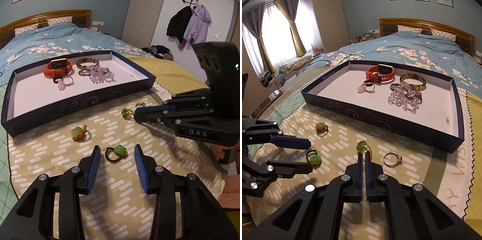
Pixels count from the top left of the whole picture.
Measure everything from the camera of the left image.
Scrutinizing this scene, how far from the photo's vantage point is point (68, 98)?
13.6cm

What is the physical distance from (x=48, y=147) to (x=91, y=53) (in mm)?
279

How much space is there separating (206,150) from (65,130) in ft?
0.791

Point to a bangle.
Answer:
(87, 64)

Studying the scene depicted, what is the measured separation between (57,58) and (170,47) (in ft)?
5.953

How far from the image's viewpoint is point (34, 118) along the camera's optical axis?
0.118 meters

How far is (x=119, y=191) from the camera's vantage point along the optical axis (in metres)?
0.105

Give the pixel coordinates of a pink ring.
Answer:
(64, 82)

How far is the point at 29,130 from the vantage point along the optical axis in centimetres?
12.3

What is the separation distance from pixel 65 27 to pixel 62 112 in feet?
6.003

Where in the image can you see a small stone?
(141, 105)

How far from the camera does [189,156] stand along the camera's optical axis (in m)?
0.151

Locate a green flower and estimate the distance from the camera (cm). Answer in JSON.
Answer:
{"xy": [116, 152], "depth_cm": 13.1}

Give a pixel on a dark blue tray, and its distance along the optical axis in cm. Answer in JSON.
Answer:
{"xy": [78, 103], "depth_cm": 15.4}

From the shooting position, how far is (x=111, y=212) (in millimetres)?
87

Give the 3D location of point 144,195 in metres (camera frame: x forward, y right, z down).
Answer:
(0.106, 0.028, 0.085)

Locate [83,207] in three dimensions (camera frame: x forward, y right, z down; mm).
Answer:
(85, -36, 88)

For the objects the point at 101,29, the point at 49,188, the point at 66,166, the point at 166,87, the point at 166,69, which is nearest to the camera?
the point at 49,188

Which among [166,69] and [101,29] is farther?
[101,29]

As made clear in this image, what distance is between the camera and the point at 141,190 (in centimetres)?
11.0

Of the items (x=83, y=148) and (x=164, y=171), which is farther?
(x=83, y=148)

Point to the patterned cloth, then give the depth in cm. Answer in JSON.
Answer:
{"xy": [98, 194], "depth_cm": 9.9}

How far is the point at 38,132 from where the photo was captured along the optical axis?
0.126 m
